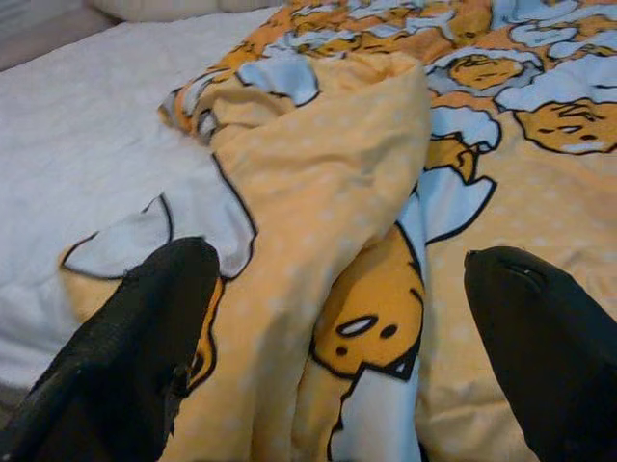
* **pixel (573, 119) range from camera:** 44.2cm
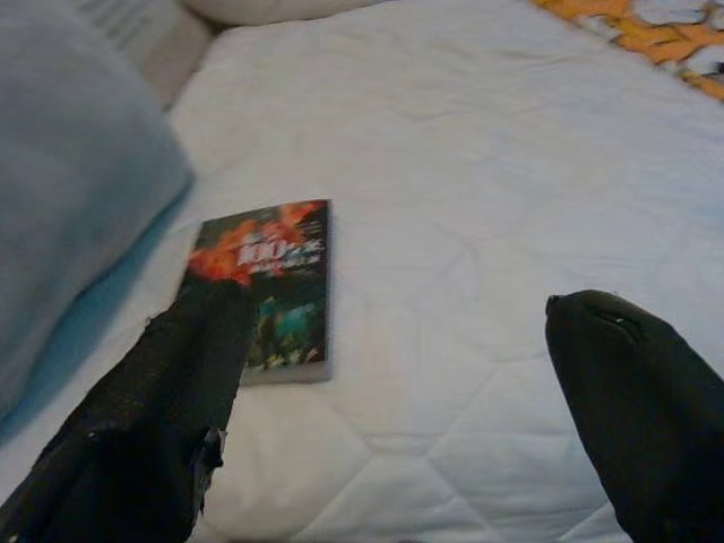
* **pixel (447, 466) range from camera:** 32.0cm
